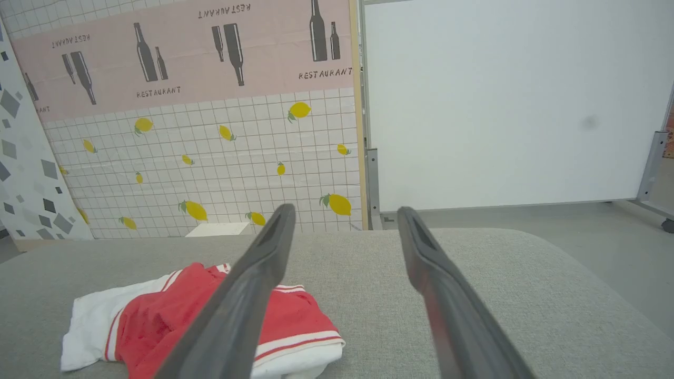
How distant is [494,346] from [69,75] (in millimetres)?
1422

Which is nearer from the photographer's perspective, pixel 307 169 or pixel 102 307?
pixel 102 307

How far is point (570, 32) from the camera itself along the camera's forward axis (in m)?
0.88

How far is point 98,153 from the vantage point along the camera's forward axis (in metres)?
1.03

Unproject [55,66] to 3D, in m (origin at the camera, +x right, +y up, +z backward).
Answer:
(-1.051, 0.459, -0.911)

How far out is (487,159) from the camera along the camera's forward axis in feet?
3.51

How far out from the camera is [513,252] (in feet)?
1.26

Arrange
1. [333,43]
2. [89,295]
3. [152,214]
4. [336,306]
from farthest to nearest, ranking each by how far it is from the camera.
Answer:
[152,214], [333,43], [89,295], [336,306]

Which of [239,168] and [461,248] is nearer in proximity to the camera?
[461,248]

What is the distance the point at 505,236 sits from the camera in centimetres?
43.1

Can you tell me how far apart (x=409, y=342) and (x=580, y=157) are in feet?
4.05

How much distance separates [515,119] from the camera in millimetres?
1000

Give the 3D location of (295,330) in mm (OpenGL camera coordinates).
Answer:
(-36, -130, -234)

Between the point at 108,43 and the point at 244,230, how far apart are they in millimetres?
815

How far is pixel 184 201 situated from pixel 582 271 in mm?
1210

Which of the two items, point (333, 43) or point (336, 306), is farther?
point (333, 43)

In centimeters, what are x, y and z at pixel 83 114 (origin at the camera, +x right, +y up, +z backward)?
(-98.4, 28.8, -97.3)

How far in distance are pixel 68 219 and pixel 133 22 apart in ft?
3.18

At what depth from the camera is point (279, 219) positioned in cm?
10.0

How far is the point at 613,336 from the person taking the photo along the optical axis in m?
0.24

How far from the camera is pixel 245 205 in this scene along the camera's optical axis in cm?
104.9

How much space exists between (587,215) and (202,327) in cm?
157.7

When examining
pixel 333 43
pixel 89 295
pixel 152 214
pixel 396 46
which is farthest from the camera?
pixel 152 214
